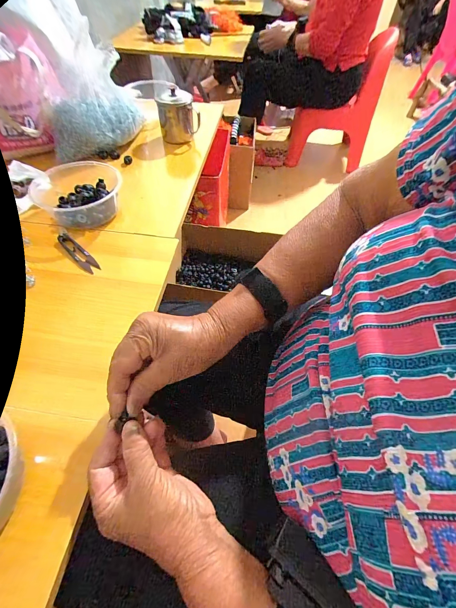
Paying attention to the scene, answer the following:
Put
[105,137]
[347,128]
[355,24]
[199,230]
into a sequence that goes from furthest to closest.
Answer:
[347,128] > [355,24] > [199,230] > [105,137]

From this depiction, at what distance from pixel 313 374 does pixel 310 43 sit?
1455 mm

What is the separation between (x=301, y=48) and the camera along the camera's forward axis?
118.0 centimetres

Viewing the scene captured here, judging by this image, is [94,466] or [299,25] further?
[299,25]

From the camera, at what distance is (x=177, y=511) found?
0.224m

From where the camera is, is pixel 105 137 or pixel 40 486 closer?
pixel 40 486

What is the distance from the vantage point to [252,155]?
1216mm

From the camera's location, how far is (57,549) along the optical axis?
24.2cm

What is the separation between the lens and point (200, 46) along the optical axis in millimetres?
1206

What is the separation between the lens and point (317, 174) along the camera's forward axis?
71.39 inches

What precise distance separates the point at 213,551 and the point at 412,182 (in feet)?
1.029

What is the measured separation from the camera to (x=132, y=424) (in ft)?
0.847

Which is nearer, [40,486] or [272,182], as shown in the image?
[40,486]

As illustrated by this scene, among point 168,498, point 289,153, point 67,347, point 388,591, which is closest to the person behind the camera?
point 388,591

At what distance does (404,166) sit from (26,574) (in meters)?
0.440

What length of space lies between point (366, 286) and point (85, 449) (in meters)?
0.302

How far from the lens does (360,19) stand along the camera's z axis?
1.129 meters

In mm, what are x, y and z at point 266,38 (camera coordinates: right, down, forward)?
(173, -1181, 1256)

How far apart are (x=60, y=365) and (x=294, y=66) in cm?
156.2

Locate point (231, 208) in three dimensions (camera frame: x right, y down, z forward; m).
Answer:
(0.018, -0.459, 1.358)

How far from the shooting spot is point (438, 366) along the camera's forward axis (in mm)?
143

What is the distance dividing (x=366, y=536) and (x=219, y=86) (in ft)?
8.263

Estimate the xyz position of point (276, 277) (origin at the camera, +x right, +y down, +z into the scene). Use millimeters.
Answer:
(50, -27, 293)
